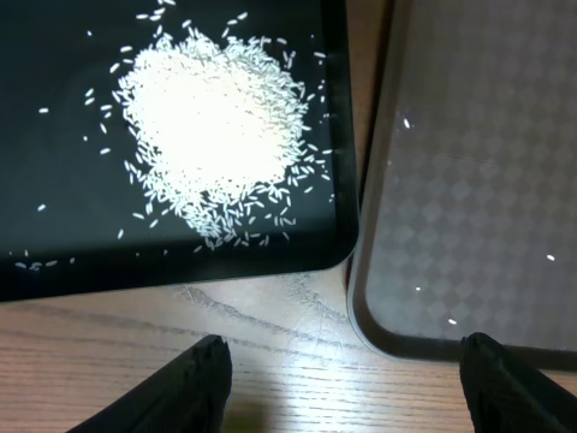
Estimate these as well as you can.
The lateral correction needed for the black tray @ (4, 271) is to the left.
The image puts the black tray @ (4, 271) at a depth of 245 mm.
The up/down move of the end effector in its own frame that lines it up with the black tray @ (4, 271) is 67 mm down.
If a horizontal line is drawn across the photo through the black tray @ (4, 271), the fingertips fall below it.
